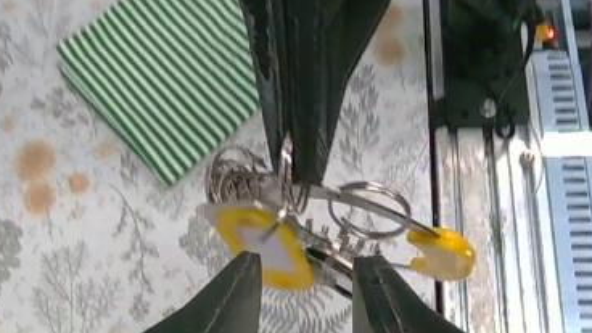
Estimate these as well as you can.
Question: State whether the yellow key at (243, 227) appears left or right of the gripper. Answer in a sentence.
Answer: With respect to the fingers, the yellow key at (243, 227) is located on the left.

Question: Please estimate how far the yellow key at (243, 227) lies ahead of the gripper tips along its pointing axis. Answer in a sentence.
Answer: Projected onto the approach axis, the distance from the fingertips to the yellow key at (243, 227) comes to 0.9 inches.

